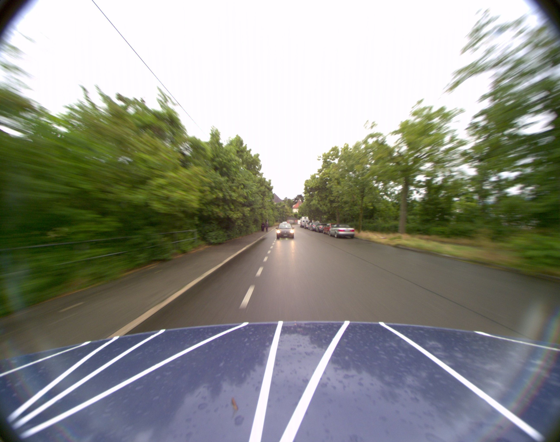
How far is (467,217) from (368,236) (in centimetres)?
755

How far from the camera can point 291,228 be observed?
2123 centimetres

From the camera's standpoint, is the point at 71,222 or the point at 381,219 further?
the point at 381,219

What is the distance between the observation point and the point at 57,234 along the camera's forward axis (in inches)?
183

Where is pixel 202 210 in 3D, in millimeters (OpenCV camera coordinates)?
(-4533, -698, 11305)

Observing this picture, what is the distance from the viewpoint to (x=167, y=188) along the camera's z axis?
583 cm

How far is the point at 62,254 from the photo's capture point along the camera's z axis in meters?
4.63

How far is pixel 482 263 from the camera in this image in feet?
22.7

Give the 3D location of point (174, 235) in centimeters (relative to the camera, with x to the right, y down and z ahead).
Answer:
(-473, 57, 871)

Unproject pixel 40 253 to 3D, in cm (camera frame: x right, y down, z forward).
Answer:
(-573, 71, 468)

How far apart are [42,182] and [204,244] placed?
26.6ft

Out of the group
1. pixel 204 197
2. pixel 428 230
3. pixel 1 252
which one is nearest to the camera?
pixel 1 252

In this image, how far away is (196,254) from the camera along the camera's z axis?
9.86m

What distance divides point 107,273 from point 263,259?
523cm

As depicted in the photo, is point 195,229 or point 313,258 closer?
point 313,258

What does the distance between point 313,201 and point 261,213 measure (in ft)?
41.2

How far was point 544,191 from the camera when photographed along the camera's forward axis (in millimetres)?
8320

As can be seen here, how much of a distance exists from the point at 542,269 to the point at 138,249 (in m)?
11.5

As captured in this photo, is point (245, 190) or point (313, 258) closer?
point (313, 258)

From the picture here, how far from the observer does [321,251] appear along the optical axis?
10514mm

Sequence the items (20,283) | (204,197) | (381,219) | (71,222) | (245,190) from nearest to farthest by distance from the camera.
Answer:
1. (20,283)
2. (71,222)
3. (204,197)
4. (245,190)
5. (381,219)

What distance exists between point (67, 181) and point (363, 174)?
58.4 ft

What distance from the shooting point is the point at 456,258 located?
26.0ft
